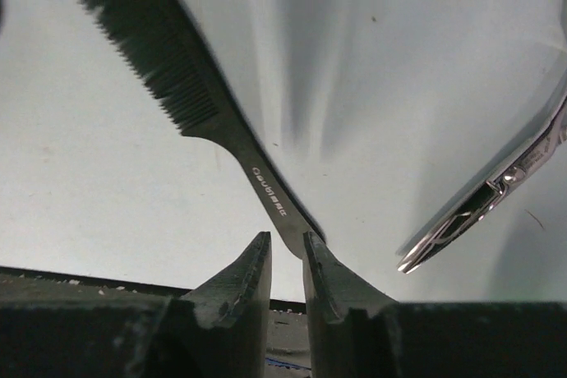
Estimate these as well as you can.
Say whether the scissors is left of the gripper.
(A) Yes
(B) No
(B) No
What is the depth value of the scissors?
(A) 7.1 centimetres
(B) 13.2 centimetres
(C) 2.1 centimetres
(D) 3.8 centimetres
(B) 13.2 centimetres
